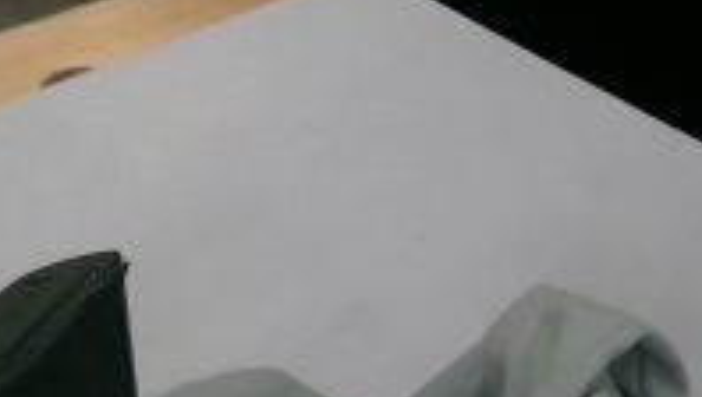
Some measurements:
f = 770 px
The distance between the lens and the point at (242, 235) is thirty-eight centimetres.
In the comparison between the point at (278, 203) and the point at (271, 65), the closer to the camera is the point at (278, 203).
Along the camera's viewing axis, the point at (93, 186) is thirty-nine centimetres out.
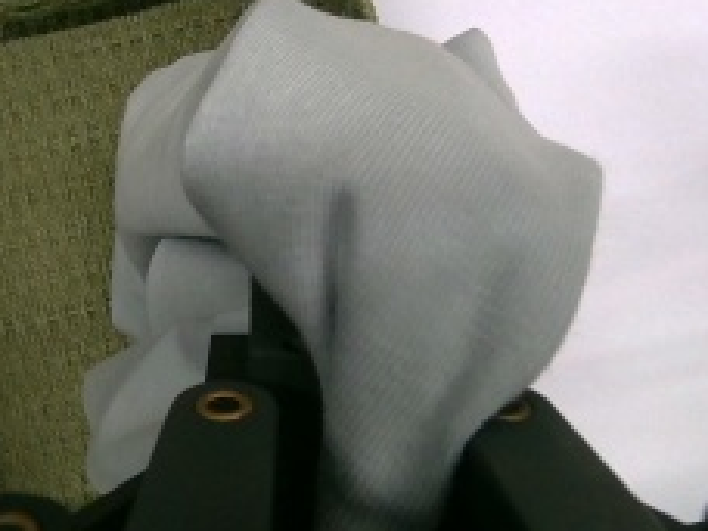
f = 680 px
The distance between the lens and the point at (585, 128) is forty-four centimetres.
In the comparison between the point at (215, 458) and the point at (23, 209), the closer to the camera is the point at (215, 458).
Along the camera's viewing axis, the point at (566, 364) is forty-three centimetres out.
